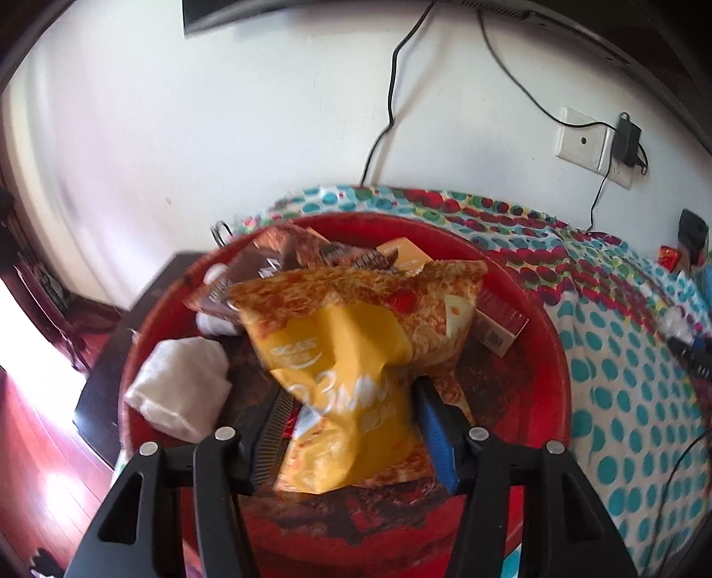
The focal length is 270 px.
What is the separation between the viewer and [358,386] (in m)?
0.085

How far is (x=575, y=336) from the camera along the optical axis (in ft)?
0.627

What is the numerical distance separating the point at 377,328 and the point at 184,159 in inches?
21.71

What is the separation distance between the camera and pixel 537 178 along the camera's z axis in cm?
31.3

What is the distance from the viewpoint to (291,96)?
0.309 m

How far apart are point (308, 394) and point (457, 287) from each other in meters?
0.069

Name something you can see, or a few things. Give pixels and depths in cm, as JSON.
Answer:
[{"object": "white wad", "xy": [182, 383], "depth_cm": 14.1}, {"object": "red round tray", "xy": [551, 355], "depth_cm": 15.6}, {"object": "yellow snack bag", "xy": [338, 338], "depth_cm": 8.9}, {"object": "red box", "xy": [498, 325], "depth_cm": 18.2}]

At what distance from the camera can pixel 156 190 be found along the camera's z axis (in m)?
0.469

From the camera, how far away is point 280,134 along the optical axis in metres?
0.357

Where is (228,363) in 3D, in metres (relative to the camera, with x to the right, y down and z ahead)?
(-0.099, 0.045, 0.201)

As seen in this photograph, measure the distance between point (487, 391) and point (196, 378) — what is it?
7.91 inches

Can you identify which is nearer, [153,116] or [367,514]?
[367,514]

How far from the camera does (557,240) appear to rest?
0.300 meters

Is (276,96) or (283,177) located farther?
(283,177)

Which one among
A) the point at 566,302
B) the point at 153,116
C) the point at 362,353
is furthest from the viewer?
the point at 153,116

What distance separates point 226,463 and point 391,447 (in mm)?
63

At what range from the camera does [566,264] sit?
0.854 ft

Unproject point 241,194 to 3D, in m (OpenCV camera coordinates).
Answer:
(-0.206, -0.210, 0.452)
